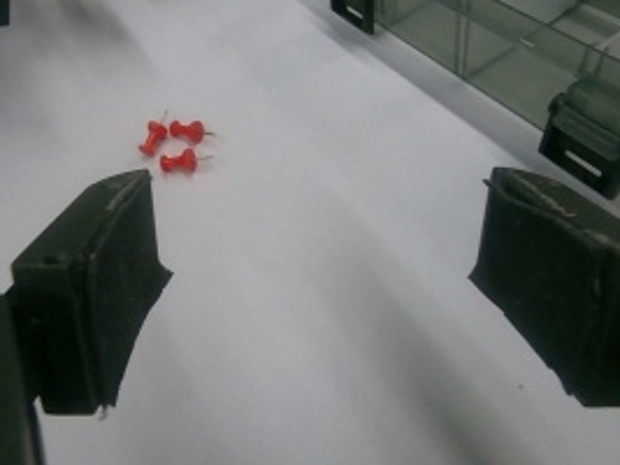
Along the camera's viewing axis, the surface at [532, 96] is 16.7 centimetres out.
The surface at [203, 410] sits 14.8 centimetres from the camera.
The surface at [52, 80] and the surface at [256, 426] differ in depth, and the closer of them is the surface at [256, 426].
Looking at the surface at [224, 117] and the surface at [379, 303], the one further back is the surface at [224, 117].
